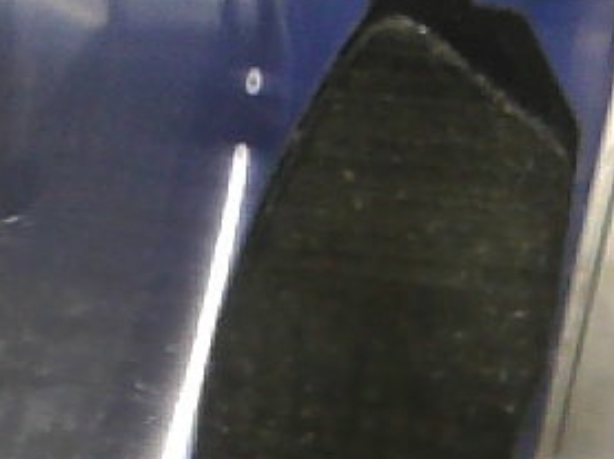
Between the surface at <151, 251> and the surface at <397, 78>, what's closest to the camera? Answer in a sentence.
The surface at <397, 78> is nearer the lens.
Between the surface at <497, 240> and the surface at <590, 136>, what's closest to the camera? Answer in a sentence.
The surface at <497, 240> is nearer the lens.
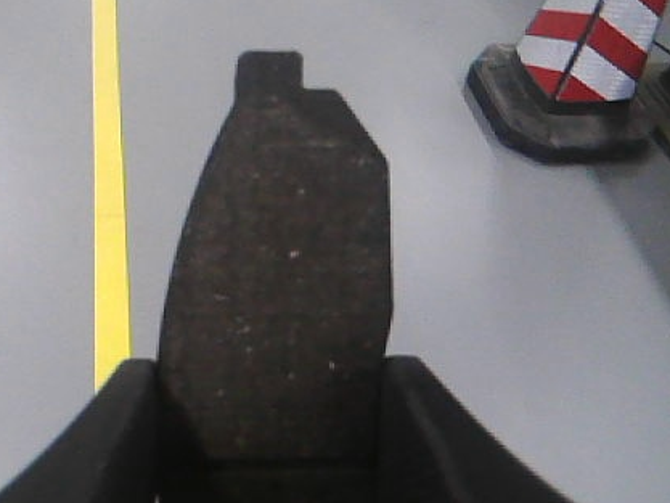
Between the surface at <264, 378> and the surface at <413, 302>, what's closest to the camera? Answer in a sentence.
The surface at <264, 378> is nearer the lens.
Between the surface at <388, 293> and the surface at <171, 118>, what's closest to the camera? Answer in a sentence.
The surface at <388, 293> is nearer the lens.
